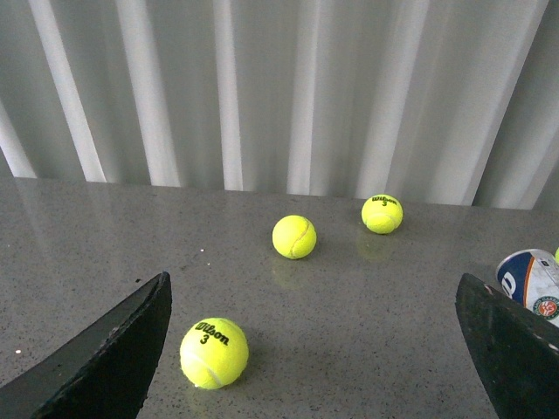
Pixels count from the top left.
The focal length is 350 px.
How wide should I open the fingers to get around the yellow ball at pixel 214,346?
Around 2.6 inches across.
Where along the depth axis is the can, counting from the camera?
Close to 15.5 inches.
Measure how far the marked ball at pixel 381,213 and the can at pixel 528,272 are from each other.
roughly 9.2 inches
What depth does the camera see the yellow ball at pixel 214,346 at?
Maybe 12.7 inches.
